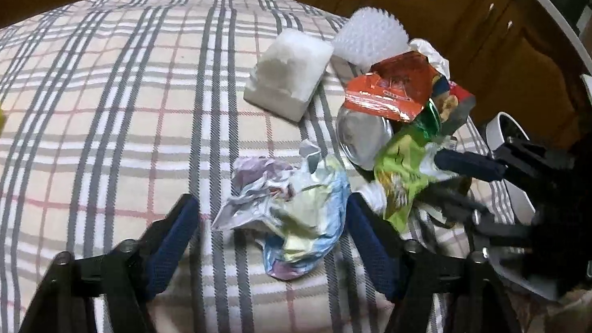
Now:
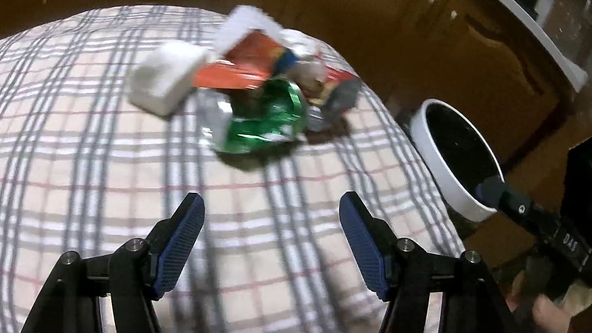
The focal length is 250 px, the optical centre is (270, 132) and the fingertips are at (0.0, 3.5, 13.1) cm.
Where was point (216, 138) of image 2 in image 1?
[361, 152]
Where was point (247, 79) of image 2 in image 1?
[410, 104]
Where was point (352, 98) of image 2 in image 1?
[464, 116]
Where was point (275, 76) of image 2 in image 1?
[428, 101]
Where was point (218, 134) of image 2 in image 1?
[367, 149]
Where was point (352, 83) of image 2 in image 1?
[467, 103]
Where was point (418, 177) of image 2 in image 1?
[498, 189]
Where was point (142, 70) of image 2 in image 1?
[270, 64]
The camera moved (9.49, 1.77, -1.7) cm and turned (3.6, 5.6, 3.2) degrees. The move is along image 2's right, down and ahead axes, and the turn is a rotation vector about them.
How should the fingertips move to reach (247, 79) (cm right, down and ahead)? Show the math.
In image 1: (410, 104)
Lens distortion: too large to triangulate
Depth ≈ 18.2 cm
Right of the camera = (x − centre x) × depth / focal length = (247 − 270) × 18.2 / 250 = -1.7 cm
Down from the camera = (y − centre y) × depth / focal length = (79 − 132) × 18.2 / 250 = -3.9 cm
Offset = (right, down, depth) − fingertips = (-1.7, -3.9, 18.2) − (0.0, 3.5, 13.1) = (-1.7, -7.4, 5.1) cm
If I closed now, would that point be between the fingertips? no
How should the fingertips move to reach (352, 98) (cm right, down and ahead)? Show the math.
In image 1: (464, 116)
Lens distortion: too large to triangulate
Depth ≈ 22.2 cm
Right of the camera ≈ 7.6 cm
Down from the camera ≈ -3.1 cm
Offset = (right, down, depth) − fingertips = (7.6, -3.1, 22.2) − (0.0, 3.5, 13.1) = (7.6, -6.6, 9.1) cm
If I closed now, would that point be between the fingertips? no
